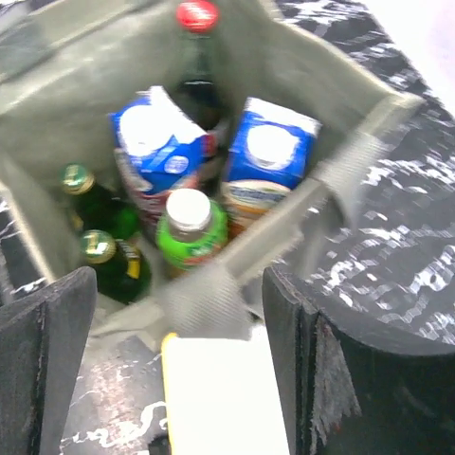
The image puts the dark bottle at column 97, row 209 at a depth of 37.1 cm.
The arm's lateral step to align the jaws with the dark bottle at column 97, row 209 is 9.1 cm to the left.
